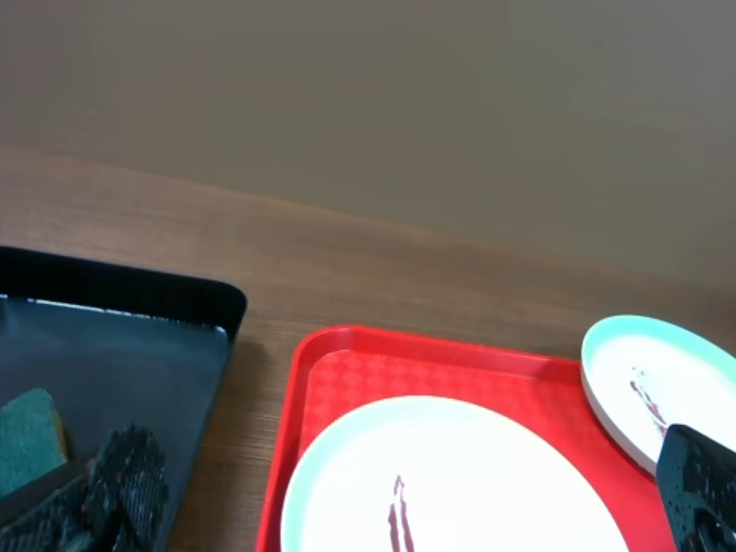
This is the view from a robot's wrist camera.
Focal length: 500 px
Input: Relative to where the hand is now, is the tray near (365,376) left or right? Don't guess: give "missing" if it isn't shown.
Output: Left.
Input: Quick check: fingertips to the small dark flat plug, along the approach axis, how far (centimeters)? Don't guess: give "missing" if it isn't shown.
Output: missing
